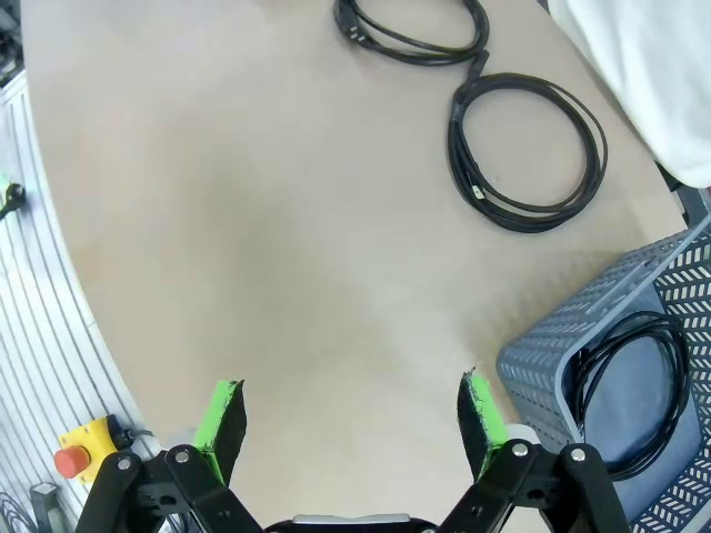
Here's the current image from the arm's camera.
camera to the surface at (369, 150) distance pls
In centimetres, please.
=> ~34.6 centimeters
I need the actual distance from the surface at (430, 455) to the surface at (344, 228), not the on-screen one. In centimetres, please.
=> ~21.2 centimeters
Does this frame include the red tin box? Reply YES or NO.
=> NO
